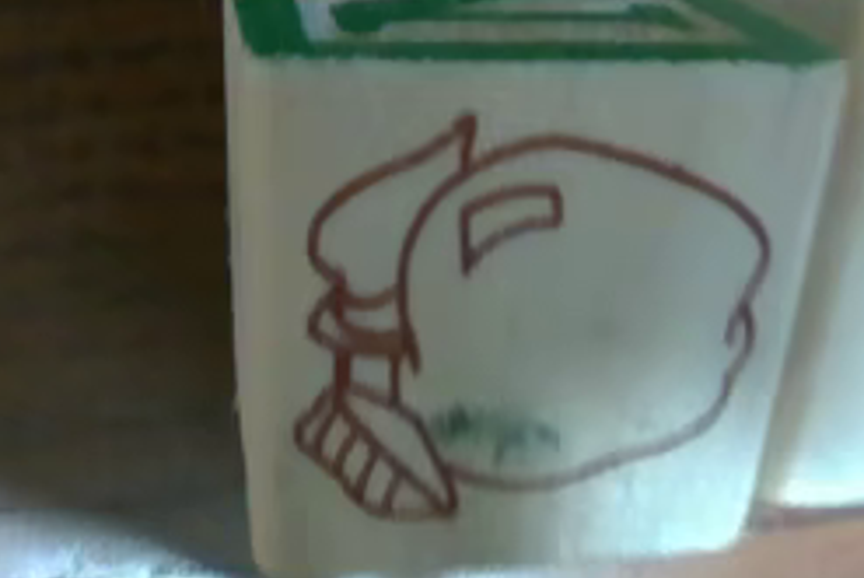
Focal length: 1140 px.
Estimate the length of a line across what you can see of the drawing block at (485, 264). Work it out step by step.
True size ≈ 2.9 cm
Edges: (236, 264), (802, 264)
Apparent size = 802 - 236 = 566 px
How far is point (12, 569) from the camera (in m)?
0.097
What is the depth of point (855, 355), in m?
0.063
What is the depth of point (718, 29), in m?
0.059
